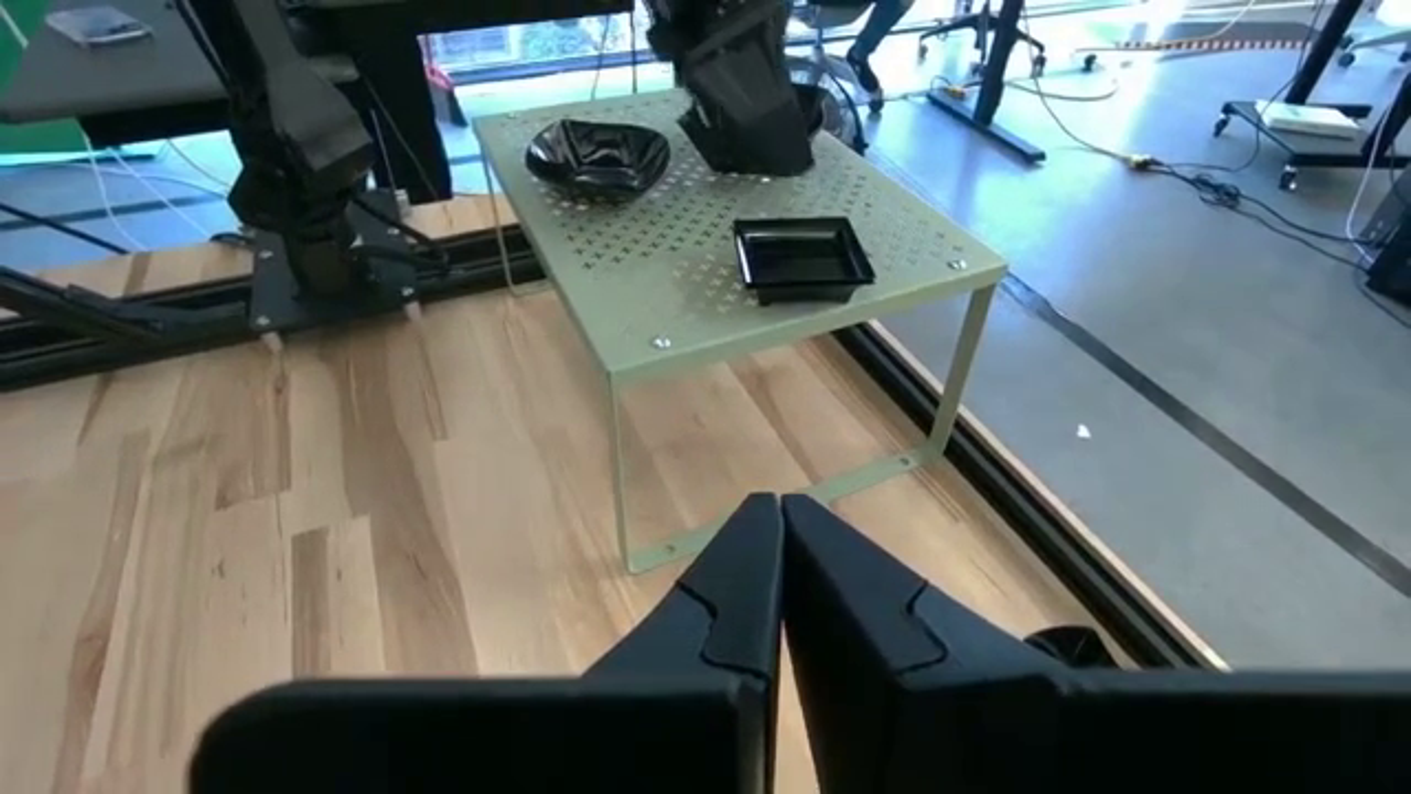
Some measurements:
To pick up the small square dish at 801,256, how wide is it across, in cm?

6.4 cm

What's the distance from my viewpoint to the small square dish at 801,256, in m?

0.363 m

